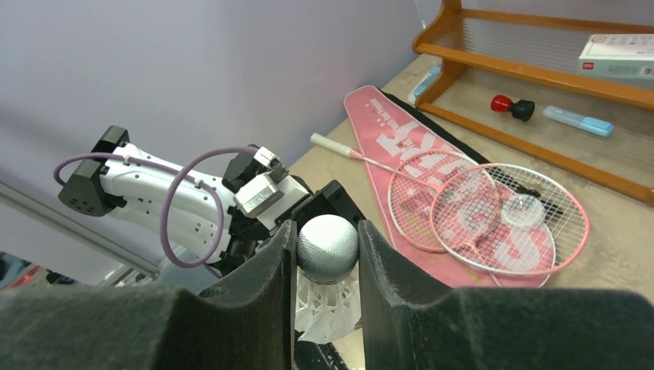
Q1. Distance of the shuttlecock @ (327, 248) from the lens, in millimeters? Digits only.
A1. 123

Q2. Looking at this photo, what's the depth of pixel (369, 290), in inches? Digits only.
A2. 3.7

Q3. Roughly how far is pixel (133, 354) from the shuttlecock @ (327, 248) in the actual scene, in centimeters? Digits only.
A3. 9.4

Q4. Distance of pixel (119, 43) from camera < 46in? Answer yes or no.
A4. yes

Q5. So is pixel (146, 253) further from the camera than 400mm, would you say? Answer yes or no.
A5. yes

